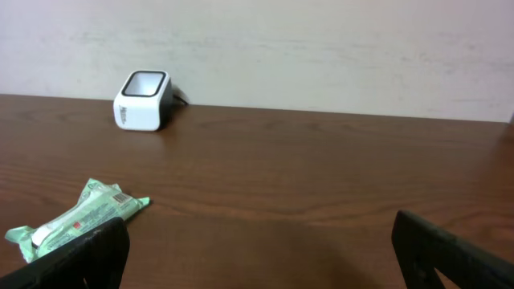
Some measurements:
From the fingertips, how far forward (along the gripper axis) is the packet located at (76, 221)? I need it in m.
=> 0.139 meters
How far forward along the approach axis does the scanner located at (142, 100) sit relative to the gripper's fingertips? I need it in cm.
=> 39.0 centimeters
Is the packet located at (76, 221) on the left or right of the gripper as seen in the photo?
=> left
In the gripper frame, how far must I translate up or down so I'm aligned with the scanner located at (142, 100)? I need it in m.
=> 0.055 meters down
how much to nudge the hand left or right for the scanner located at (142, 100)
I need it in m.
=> 0.207 meters left
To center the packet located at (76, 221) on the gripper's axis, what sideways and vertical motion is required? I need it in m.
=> 0.187 meters left, 0.115 meters down
